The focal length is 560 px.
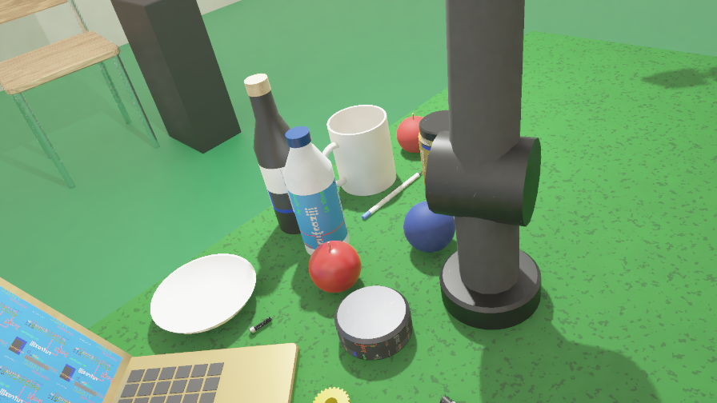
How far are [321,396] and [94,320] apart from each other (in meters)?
1.317

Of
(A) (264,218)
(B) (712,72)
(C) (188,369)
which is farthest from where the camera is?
(B) (712,72)

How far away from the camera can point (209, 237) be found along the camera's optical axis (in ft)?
6.088

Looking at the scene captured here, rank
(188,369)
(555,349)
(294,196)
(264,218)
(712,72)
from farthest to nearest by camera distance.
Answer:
(712,72), (264,218), (294,196), (188,369), (555,349)

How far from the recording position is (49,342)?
0.586 metres

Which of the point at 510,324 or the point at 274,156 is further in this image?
the point at 274,156

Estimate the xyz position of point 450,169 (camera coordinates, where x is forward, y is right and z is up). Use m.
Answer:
(0.524, 0.087, 0.030)

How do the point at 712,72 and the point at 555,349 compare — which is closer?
the point at 555,349

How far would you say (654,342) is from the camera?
1.841 ft

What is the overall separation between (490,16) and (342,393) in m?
0.375

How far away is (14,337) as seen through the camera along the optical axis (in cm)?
56.2

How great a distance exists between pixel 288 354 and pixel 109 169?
2044 mm

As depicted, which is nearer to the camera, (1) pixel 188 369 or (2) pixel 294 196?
(1) pixel 188 369

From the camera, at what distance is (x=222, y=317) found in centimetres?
69.1

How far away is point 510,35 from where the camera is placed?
1.506ft

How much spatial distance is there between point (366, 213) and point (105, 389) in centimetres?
39.7

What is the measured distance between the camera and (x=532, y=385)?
547 mm

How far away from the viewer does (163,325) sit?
2.194 ft

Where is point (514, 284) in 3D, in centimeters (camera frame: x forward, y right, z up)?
(60.9, 17.2, -9.1)

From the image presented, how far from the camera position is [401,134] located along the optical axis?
898 millimetres

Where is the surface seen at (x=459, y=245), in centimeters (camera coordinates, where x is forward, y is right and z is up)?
(59.1, 10.8, -4.6)

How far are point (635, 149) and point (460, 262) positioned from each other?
0.397 meters

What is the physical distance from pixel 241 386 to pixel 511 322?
0.298 m
